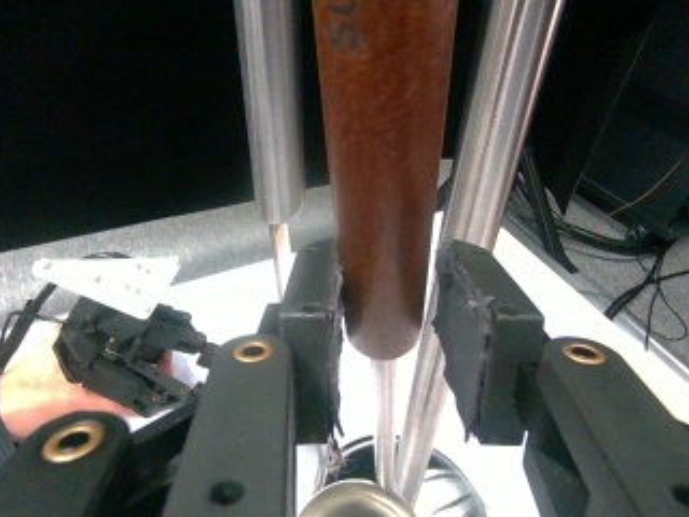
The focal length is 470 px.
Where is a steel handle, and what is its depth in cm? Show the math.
Location: (268, 108)
Endpoints: (247, 114), (298, 108)
Apparent span = √((298 - 247)² + (114 - 108)²) = 51 px
Real span ≈ 1.5 cm
Distance from the camera = focal length · real span / apparent span = 470 · 1.5 / 51 = 13.8 cm
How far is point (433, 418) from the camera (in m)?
0.219
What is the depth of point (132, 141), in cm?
118.1
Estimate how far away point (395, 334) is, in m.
0.113
